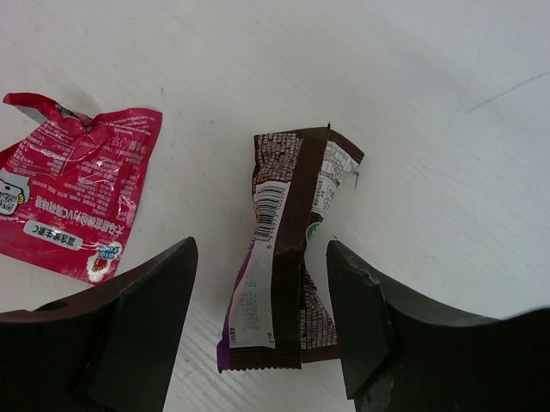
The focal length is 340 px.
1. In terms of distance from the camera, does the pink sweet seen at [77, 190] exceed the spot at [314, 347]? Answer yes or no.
Yes
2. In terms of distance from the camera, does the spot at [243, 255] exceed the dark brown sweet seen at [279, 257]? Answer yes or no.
Yes
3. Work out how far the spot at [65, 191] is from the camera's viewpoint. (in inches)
7 in
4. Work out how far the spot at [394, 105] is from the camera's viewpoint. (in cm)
19 cm
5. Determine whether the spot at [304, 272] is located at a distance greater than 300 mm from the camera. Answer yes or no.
No
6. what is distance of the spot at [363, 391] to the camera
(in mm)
91 mm
